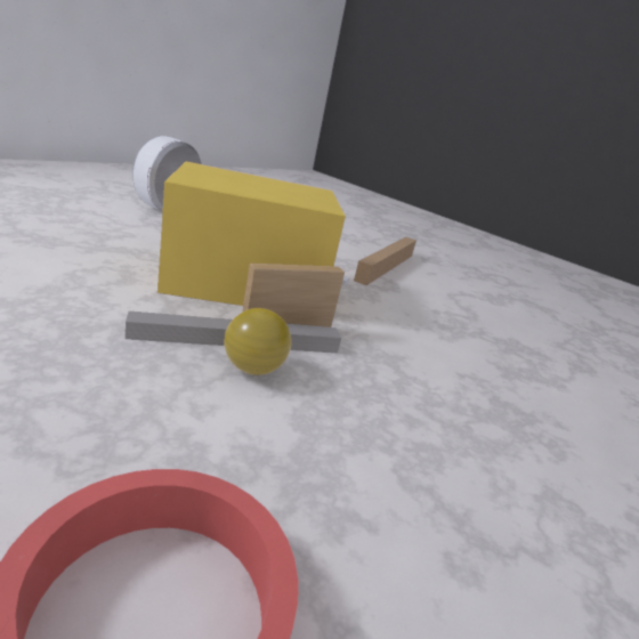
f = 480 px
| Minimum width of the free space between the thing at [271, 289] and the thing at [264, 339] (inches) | 0.9 |
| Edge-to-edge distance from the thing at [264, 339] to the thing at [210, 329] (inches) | 0.3 |
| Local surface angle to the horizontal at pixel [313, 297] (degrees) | 90 |
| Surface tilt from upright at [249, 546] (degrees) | 0 |
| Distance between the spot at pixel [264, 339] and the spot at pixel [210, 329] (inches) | 2.3 |
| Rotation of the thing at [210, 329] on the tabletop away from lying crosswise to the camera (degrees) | 13 |
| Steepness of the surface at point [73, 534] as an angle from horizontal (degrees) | 90 |
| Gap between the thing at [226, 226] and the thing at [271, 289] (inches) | 0.6 |
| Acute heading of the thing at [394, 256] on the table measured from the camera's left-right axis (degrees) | 62 |
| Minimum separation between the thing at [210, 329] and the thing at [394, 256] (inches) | 5.7 |
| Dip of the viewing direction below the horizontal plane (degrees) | 25 |
